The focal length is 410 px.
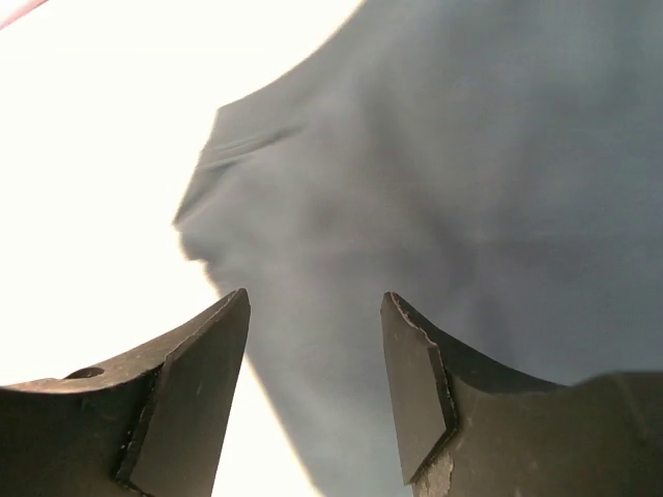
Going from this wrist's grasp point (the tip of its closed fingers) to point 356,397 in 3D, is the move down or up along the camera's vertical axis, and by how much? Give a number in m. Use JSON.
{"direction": "down", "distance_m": 0.060}

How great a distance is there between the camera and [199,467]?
94mm

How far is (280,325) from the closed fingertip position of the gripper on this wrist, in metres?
0.093

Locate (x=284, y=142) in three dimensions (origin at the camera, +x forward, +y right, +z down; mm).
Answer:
(208, -24, -58)

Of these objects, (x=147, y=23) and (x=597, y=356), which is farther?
(x=147, y=23)

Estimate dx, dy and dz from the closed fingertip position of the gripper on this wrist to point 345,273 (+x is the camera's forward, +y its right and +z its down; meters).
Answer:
(0.057, 0.013, -0.007)

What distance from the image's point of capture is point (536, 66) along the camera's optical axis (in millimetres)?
147

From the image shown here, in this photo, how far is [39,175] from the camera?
1.093 feet

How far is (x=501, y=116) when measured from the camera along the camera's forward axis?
15.7 cm

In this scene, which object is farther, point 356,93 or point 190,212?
point 190,212

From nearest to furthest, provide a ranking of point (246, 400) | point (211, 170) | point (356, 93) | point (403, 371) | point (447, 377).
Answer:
point (447, 377) < point (403, 371) < point (356, 93) < point (211, 170) < point (246, 400)

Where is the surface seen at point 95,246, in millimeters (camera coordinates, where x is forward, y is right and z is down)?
(313, -184, -6)

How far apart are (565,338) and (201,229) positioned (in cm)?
20.2

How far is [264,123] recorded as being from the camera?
0.696 ft

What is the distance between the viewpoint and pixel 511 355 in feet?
0.568

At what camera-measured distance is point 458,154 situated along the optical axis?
16.8cm

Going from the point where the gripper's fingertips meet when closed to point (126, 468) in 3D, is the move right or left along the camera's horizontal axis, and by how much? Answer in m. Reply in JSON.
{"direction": "left", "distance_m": 0.027}

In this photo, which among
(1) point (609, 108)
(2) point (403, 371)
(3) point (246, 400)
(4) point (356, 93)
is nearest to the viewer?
(2) point (403, 371)

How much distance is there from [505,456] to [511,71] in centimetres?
14.5

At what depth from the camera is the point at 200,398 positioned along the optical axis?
0.094 meters

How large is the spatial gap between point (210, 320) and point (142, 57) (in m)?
0.213

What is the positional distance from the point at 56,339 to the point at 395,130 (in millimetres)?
374

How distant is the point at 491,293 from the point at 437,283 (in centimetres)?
2.3

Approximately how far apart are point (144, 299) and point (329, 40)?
0.720ft

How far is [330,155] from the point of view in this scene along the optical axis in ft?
0.645

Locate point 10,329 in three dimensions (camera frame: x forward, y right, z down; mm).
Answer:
(425, -340, 80)

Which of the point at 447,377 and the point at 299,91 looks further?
the point at 299,91
